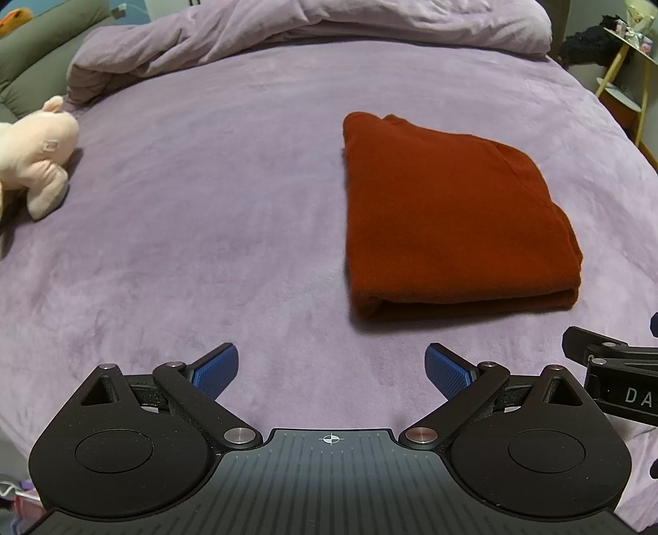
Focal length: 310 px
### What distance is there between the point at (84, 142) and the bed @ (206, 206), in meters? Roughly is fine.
0.57

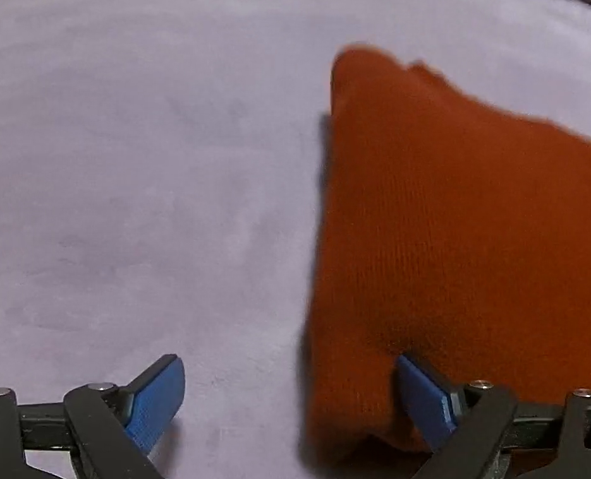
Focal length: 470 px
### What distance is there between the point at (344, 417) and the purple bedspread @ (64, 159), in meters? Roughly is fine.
0.25

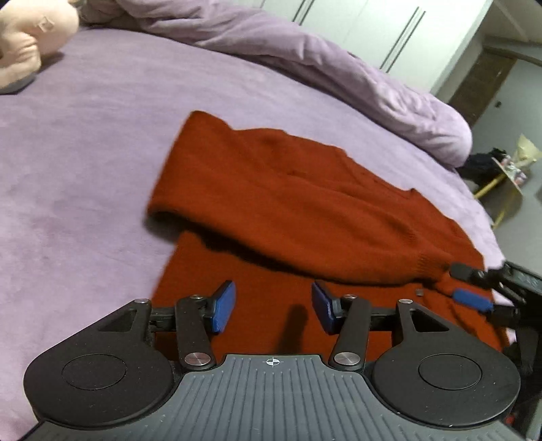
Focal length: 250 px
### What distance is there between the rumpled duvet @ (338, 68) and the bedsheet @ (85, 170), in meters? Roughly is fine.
0.74

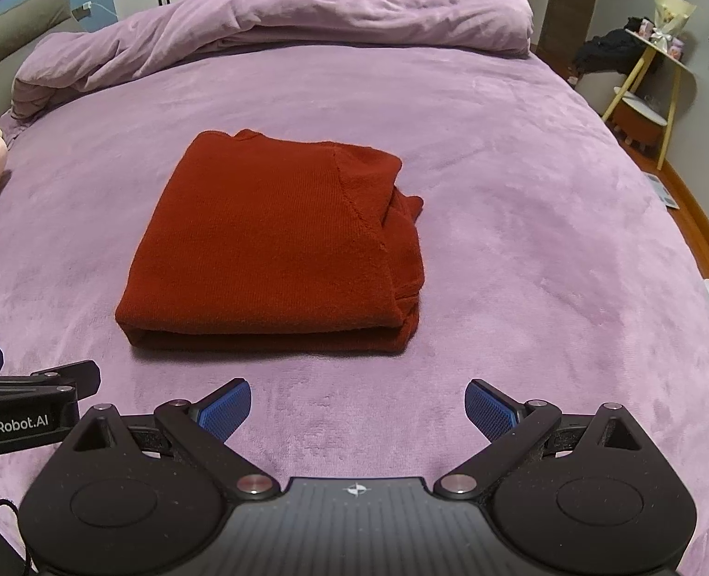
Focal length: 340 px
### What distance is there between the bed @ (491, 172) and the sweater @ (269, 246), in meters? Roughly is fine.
0.28

